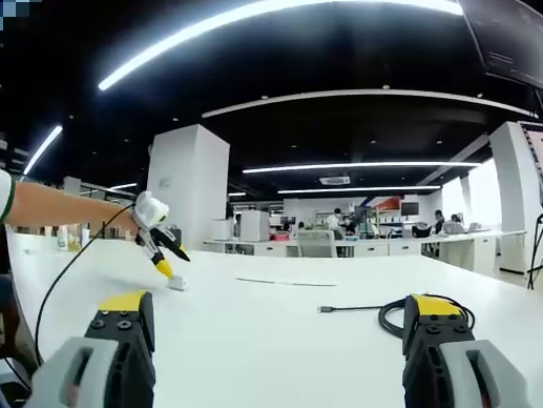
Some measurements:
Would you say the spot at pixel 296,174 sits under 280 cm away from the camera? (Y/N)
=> N
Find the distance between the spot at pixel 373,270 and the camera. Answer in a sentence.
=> Relative to the camera, the spot at pixel 373,270 sits at a depth of 71 cm.
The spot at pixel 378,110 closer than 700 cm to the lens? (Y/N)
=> Y
